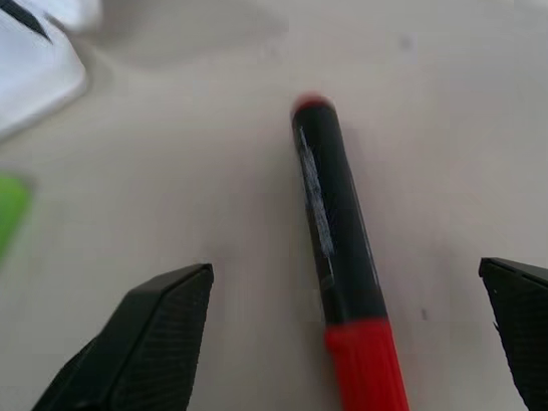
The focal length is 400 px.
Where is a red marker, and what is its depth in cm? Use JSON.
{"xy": [359, 342], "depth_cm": 10.3}
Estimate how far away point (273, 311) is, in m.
0.117
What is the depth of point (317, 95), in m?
0.158
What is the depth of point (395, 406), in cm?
9.6
